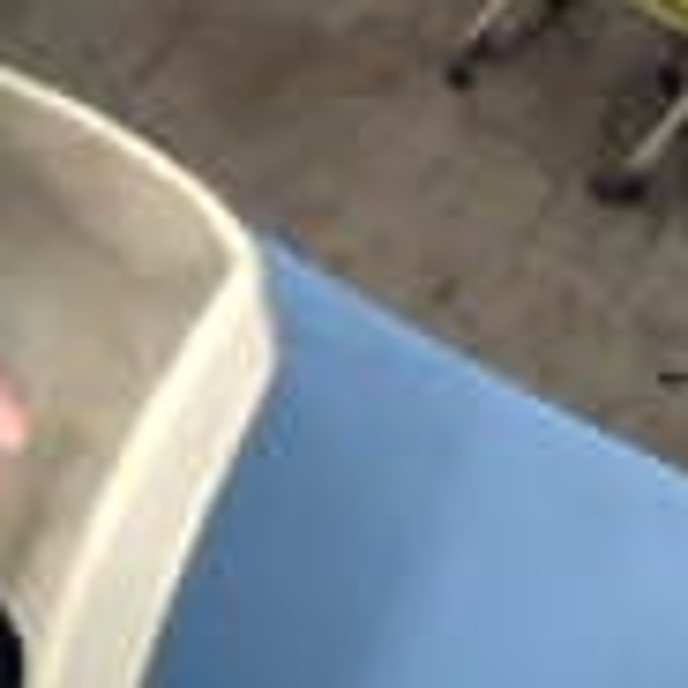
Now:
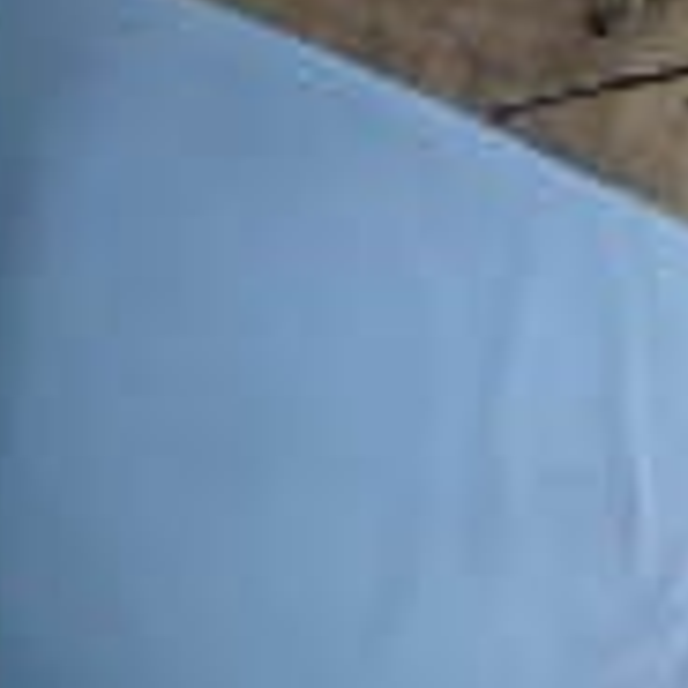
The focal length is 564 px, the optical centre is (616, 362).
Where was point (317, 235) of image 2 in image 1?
[627, 634]
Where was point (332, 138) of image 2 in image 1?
[640, 552]
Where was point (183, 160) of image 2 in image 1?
[524, 568]
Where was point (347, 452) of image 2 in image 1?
out of view
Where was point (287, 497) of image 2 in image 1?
out of view
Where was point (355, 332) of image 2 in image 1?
out of view
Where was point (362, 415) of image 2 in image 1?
out of view
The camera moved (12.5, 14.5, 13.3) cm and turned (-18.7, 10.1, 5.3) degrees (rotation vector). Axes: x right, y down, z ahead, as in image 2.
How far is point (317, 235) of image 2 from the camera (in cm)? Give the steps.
Same point in image 1: (627, 634)
Lens distortion: too large to triangulate
Estimated depth ~ 30.8 cm
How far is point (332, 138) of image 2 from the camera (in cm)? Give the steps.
Same point in image 1: (640, 552)
Lens distortion: too large to triangulate
Estimated depth ~ 31.3 cm
